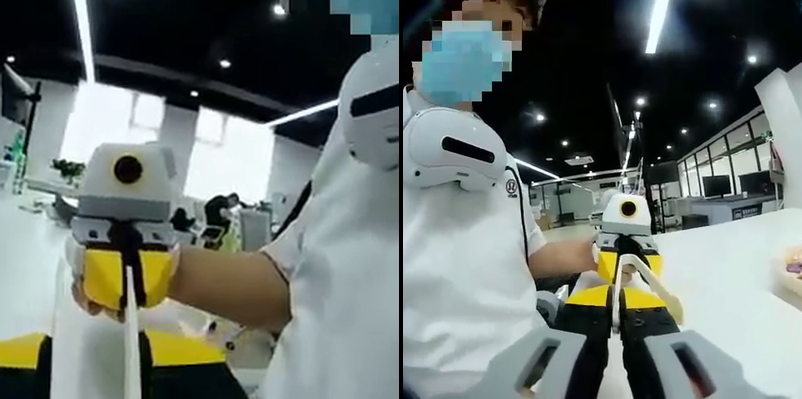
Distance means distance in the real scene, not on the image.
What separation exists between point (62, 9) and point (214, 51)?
2009 mm

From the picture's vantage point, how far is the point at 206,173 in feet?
18.796

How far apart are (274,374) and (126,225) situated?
0.573 ft

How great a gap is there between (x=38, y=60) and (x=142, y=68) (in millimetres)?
1740

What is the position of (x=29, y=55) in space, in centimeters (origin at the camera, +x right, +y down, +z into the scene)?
(-257.8, -232.9, 440.2)

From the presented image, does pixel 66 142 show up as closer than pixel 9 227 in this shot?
No

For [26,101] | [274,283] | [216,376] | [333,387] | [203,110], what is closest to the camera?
[216,376]

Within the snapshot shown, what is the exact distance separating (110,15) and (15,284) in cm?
387.1

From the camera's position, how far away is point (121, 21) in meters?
3.510

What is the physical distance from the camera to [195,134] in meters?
5.711

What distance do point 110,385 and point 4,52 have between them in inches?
218.80

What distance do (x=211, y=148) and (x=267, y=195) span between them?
1.346 metres

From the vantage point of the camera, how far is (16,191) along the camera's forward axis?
124.2 centimetres

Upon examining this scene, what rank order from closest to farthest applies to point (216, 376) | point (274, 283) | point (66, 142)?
point (216, 376)
point (274, 283)
point (66, 142)

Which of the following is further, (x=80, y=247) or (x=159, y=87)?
(x=159, y=87)

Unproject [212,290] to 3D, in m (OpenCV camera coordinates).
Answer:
(0.019, 0.103, 0.375)

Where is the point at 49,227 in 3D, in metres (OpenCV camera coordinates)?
(-0.374, 0.072, 0.771)

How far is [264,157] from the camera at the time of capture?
19.856ft

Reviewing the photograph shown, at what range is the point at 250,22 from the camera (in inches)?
131.53

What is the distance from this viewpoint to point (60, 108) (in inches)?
197.08

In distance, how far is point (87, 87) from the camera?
16.894 feet

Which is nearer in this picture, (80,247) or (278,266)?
(80,247)

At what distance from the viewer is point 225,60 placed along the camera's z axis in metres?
4.279
